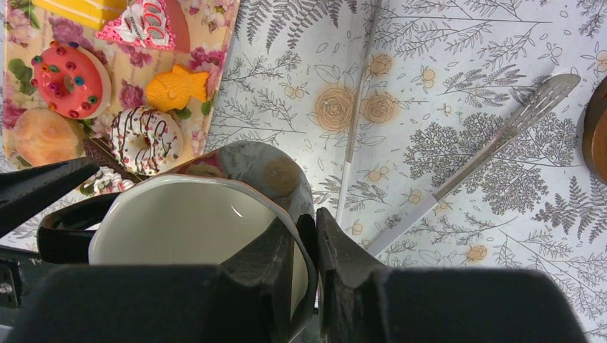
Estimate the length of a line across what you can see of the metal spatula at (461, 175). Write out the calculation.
True size ≈ 23.4 cm
Edge pixels: (378, 253), (571, 74)
Size in the image = √((571 - 378)² + (253 - 74)²) = 263 px
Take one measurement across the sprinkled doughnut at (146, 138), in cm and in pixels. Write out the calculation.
True size ≈ 6.6 cm
Edge pixels: (111, 141), (182, 141)
Size in the image = 182 - 111 = 71 px
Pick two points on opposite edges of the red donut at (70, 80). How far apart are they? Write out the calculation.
True size ≈ 6.5 cm
Edge pixels: (46, 103), (97, 59)
Size in the image = √((97 - 46)² + (103 - 59)²) = 67 px
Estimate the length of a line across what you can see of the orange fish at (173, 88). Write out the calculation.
True size ≈ 5.9 cm
Edge pixels: (147, 96), (207, 78)
Size in the image = √((207 - 147)² + (96 - 78)²) = 63 px
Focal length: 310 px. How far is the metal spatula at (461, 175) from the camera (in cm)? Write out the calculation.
Depth = focal length · true size / size in the image = 310 · 23.4 / 263 = 27.6 cm
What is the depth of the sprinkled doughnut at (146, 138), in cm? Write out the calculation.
Depth = focal length · true size / size in the image = 310 · 6.6 / 71 = 28.8 cm
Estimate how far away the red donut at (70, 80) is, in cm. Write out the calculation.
Depth = focal length · true size / size in the image = 310 · 6.5 / 67 = 30.1 cm
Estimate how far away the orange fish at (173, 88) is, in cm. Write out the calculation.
Depth = focal length · true size / size in the image = 310 · 5.9 / 63 = 29.0 cm
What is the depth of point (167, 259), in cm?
15.0
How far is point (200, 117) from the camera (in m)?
0.312
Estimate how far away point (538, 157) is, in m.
0.291
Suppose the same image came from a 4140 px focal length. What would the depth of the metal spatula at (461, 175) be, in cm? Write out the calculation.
Depth = focal length · true size / size in the image = 4140 · 23.4 / 263 = 368.3 cm
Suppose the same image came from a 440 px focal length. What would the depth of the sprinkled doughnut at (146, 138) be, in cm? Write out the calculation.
Depth = focal length · true size / size in the image = 440 · 6.6 / 71 = 40.9 cm
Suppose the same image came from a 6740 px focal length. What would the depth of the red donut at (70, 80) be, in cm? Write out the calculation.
Depth = focal length · true size / size in the image = 6740 · 6.5 / 67 = 653.9 cm
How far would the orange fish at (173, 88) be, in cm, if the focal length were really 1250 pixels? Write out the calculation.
Depth = focal length · true size / size in the image = 1250 · 5.9 / 63 = 117.1 cm
